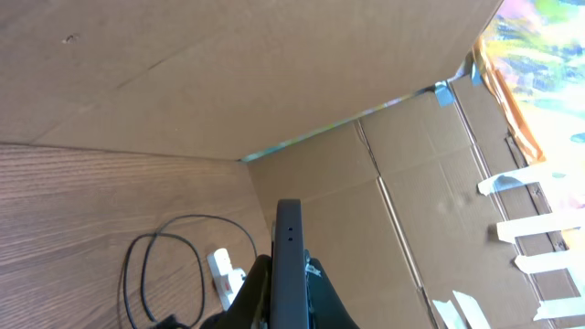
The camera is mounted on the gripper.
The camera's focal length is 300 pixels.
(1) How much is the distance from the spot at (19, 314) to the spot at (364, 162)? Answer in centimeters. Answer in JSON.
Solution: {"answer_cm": 89.6}
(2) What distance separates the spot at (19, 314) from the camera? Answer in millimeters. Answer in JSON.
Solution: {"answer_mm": 355}
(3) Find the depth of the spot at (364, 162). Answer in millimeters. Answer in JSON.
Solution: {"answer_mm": 1019}
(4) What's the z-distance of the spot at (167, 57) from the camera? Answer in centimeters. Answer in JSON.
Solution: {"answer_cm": 36.1}
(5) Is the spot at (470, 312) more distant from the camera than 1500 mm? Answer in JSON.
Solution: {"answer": false}
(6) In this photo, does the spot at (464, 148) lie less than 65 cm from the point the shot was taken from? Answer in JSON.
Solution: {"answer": false}
